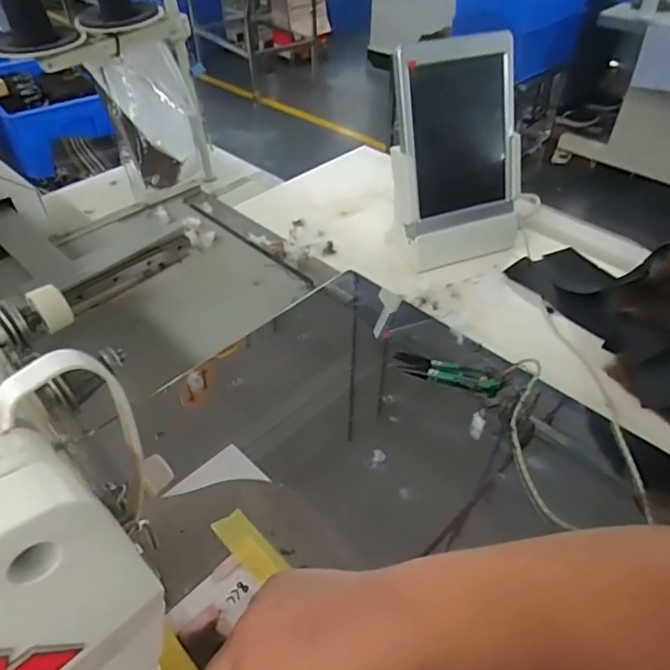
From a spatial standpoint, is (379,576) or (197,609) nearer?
(379,576)

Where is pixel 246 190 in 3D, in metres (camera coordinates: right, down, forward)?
(-0.167, -0.274, 1.000)

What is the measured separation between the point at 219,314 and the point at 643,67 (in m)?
2.231

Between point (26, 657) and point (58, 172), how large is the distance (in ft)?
5.088

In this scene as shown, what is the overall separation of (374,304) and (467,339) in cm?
10.8

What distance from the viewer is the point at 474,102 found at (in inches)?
24.24

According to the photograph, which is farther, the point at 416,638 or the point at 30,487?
the point at 416,638

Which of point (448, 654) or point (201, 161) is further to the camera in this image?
point (201, 161)

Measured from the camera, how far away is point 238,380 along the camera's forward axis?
20.44 inches

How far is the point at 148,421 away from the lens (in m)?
0.474

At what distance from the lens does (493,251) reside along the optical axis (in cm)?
67.7

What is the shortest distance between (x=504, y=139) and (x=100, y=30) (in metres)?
0.603

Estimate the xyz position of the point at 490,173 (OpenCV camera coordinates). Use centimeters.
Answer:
(19.3, -20.0, 65.4)

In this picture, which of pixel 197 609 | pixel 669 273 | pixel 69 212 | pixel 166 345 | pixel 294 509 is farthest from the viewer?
pixel 69 212

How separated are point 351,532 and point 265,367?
19.1cm

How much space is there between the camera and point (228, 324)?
0.599m

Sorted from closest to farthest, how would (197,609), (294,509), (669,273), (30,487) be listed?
(30,487)
(197,609)
(294,509)
(669,273)

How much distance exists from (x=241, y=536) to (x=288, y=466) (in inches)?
2.79

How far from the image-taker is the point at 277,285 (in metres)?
0.639

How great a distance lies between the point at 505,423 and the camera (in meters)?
0.480

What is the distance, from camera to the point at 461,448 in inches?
18.41

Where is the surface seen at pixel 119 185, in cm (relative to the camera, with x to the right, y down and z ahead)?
(-42.0, -29.1, 103.2)

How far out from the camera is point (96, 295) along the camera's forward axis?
0.552m
